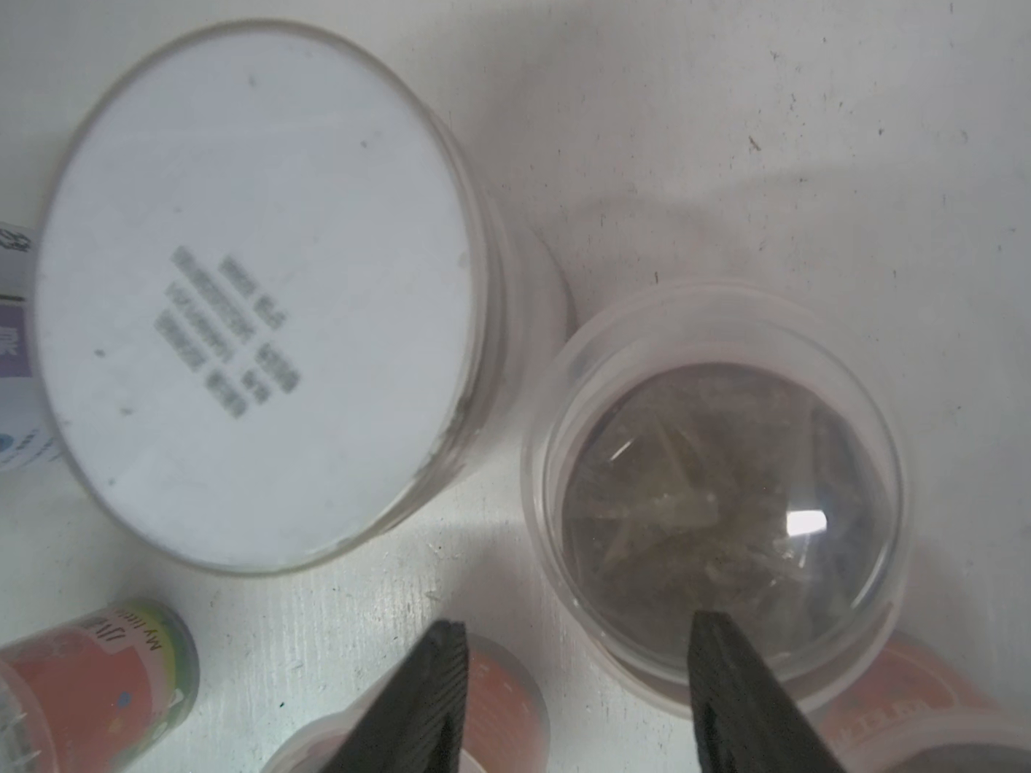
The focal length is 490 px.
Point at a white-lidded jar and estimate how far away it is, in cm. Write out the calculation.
Location: (304, 312)
Opposite edges: (72, 460), (453, 141)
Apparent span = √((453 − 72)² + (460 − 141)²) = 497 px
True span ≈ 8.3 cm
Distance = focal length × true span / apparent span = 490 × 8.3 / 497 = 8.2 cm
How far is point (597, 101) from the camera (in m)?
0.17
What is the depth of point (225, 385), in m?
0.08
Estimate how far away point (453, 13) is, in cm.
17.6
